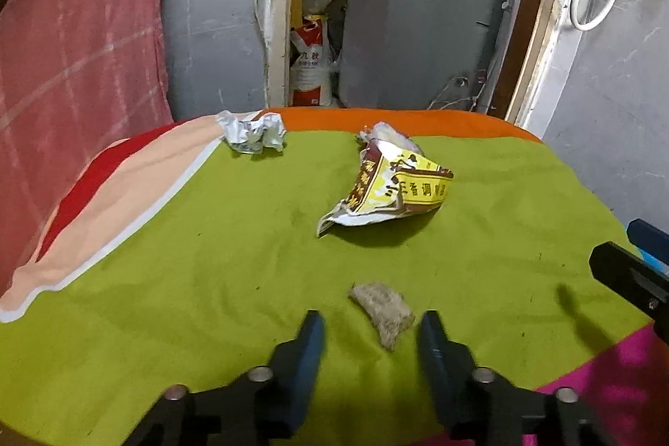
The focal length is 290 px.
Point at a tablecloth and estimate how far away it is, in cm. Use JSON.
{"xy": [177, 256], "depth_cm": 12.8}
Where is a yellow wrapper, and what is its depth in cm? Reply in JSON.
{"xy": [392, 190], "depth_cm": 15.3}
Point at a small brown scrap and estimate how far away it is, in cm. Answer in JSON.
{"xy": [382, 311], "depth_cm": 12.3}
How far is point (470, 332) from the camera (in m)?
0.122
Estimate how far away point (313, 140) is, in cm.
21.0
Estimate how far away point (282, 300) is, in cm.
12.5
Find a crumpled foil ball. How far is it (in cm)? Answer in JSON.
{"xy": [253, 129], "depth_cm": 18.0}
